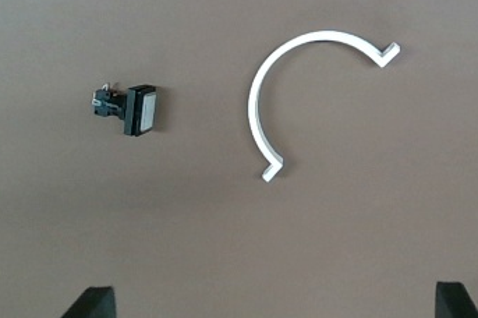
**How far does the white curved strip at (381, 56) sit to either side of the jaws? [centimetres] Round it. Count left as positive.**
-8

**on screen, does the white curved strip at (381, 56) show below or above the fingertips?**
above

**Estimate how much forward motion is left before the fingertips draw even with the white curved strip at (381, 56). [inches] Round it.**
16

